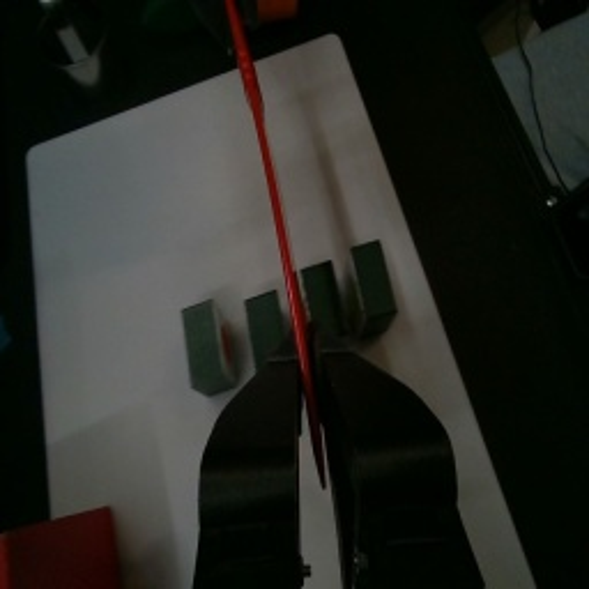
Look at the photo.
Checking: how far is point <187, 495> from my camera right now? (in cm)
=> About 20.7 cm
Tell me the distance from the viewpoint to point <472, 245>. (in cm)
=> About 22.5 cm
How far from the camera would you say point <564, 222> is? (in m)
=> About 0.220 m
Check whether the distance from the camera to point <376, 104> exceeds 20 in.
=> No
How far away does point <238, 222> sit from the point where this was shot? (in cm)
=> About 24.0 cm
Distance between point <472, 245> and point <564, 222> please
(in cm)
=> About 5.7 cm
